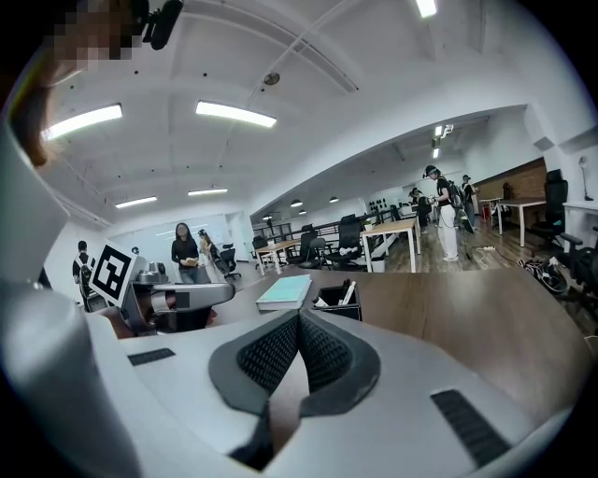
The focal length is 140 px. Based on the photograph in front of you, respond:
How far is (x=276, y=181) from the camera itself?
3.990 metres

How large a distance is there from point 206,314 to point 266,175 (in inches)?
186.28

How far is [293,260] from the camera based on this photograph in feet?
9.354

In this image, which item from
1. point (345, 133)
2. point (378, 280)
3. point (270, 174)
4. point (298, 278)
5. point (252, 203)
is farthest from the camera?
point (252, 203)

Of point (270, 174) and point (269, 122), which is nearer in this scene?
point (269, 122)

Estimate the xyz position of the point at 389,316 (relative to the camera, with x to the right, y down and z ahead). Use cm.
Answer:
(22.7, 19.8, 29.9)

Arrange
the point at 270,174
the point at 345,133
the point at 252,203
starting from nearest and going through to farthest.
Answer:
the point at 345,133 < the point at 270,174 < the point at 252,203

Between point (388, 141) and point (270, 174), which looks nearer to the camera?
point (388, 141)

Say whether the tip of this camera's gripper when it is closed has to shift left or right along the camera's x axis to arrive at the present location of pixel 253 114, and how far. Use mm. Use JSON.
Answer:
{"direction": "left", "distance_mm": 646}

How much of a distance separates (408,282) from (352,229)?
6.952 feet

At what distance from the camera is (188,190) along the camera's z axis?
416.5cm

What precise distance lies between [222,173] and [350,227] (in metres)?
4.603

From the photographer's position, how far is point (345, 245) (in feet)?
7.930

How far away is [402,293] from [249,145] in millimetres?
4332

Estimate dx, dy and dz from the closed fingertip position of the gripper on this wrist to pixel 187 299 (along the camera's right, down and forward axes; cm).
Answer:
(-13.4, 2.2, 3.5)

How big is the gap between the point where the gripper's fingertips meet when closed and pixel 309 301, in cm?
43.4

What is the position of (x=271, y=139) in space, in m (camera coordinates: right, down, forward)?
(-0.752, -2.619, 3.219)

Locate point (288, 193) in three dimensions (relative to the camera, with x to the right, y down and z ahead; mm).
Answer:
(-334, -1281, 3844)

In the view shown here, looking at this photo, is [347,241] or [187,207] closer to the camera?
[347,241]

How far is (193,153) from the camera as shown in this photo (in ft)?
9.520

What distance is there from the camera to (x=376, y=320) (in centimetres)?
30.3

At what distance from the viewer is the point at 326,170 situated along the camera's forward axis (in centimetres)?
273.9

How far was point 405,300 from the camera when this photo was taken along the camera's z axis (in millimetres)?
337

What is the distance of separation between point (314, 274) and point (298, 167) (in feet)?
10.322

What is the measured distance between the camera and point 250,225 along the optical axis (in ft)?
17.690

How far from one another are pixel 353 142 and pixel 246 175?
163.02 inches

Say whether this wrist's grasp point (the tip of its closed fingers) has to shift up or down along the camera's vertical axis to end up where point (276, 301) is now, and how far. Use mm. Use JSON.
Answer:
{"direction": "down", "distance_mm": 168}
